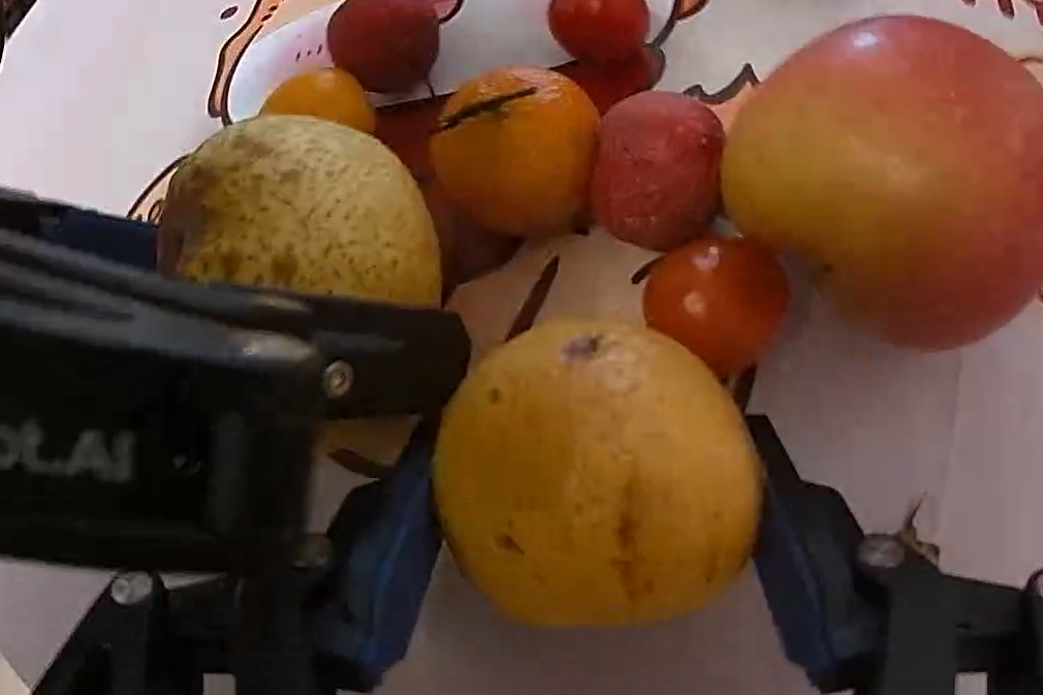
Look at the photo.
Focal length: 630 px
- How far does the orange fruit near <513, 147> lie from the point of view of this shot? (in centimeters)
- 12.7 cm
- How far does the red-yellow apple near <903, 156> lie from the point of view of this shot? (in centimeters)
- 8.8 cm
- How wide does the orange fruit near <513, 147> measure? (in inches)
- 1.4 in
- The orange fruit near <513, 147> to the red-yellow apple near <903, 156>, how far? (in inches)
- 3.0 in
